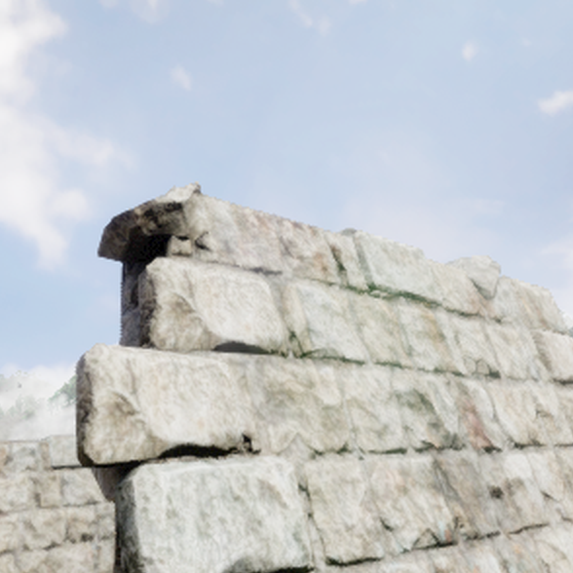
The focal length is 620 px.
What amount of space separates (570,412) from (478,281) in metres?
1.12

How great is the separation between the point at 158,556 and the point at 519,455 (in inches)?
108

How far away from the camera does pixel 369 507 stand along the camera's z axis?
2.89 metres

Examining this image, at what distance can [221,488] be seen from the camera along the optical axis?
2.23 m

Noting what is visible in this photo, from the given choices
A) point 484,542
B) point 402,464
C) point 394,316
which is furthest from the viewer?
point 394,316

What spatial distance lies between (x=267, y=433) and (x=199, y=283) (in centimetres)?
65

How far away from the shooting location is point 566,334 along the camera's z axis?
18.4ft

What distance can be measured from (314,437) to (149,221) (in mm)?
1158

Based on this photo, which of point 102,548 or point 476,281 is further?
point 102,548

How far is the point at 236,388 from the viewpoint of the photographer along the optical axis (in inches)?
101

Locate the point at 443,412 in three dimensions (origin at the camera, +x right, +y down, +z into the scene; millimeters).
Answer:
(799, 662, 3683)

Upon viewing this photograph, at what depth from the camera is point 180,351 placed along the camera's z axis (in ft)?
7.95

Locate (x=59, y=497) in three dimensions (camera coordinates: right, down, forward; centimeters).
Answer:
(-280, 258, 756)

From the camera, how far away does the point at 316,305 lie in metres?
3.22

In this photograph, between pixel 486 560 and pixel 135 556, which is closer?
pixel 135 556

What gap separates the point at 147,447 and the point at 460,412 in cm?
223

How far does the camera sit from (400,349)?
11.9 ft

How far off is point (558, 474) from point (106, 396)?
10.9ft

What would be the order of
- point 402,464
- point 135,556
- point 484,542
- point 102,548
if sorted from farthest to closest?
point 102,548
point 484,542
point 402,464
point 135,556

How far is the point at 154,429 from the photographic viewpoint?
6.97ft

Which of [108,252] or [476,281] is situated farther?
[476,281]

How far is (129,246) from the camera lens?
266 cm

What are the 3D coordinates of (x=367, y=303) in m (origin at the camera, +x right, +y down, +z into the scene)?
(0.41, 0.08, 3.58)
